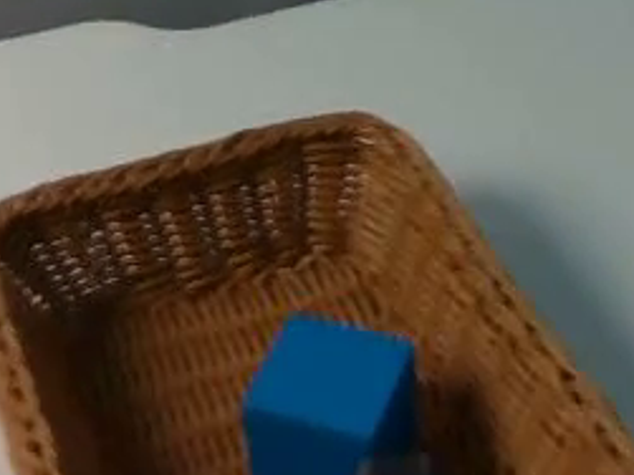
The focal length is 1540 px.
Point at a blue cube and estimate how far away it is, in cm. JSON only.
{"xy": [329, 402], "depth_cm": 55.8}
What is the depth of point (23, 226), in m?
0.644
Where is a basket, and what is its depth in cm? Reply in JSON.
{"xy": [135, 289], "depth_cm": 67.5}
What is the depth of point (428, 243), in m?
0.642
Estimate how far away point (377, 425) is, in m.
0.550
